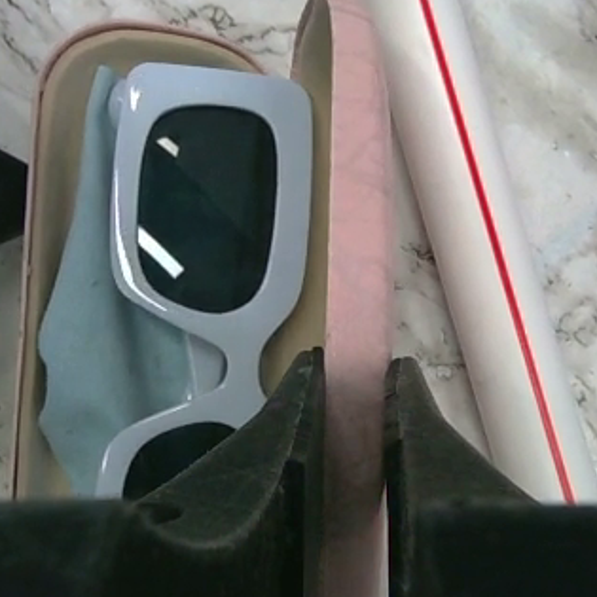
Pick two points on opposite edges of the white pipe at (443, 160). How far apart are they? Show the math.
Actual size ≈ 2.3 cm
Edge pixels: (410, 170), (497, 145)
Size in pixels = √((497 - 410)² + (170 - 145)²) = 91 px
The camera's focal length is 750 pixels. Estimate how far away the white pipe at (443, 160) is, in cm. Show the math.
Distance = focal length · actual size / size in pixels = 750 · 2.3 / 91 = 19.0 cm
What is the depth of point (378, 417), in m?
0.136
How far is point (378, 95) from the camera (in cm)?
14.0
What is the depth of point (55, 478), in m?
0.177
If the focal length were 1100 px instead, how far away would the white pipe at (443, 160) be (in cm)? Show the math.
Distance = focal length · actual size / size in pixels = 1100 · 2.3 / 91 = 27.8 cm
